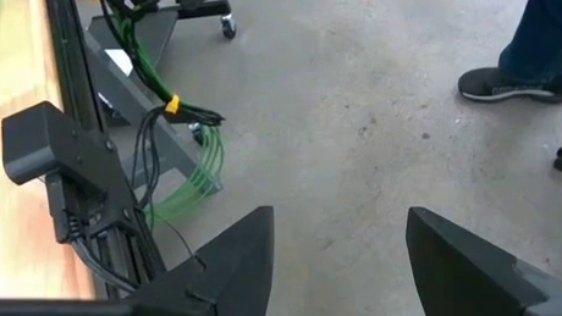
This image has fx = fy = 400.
[request] From the camera, how far is the spot at pixel (249, 32), in metres? Answer in a sentence.
[reply] That's 1.64 meters.
[request] How far back from the lens is the spot at pixel (354, 50), in metres? Answer in a sentence.
[reply] The spot at pixel (354, 50) sits about 1.46 meters away.
[request] Estimate the camera's range to the spot at pixel (491, 284). Measure in metres. Tell me briefly.
[reply] Around 0.06 meters.
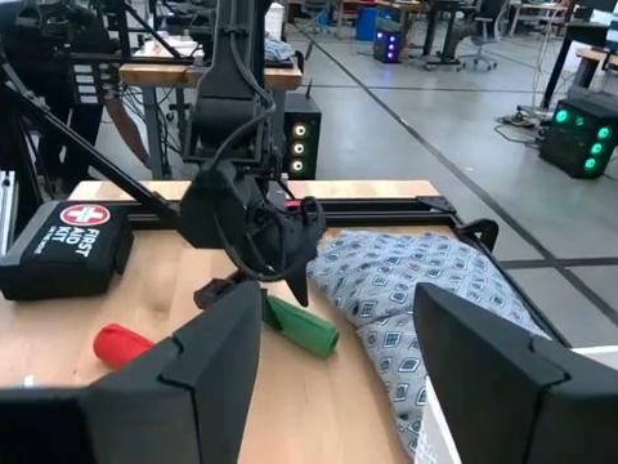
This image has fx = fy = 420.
[request] From the camera, how far is the spot at pixel (280, 66), in metres? Answer in a sentence.
[reply] That's 1.94 meters.
[request] How far back from the lens is the spot at pixel (227, 321), in metres? Answer in a sentence.
[reply] The spot at pixel (227, 321) sits about 0.08 meters away.
[request] Estimate the camera's range to the spot at pixel (439, 446). Measure in metres. Tell me briefly.
[reply] Around 0.20 meters.
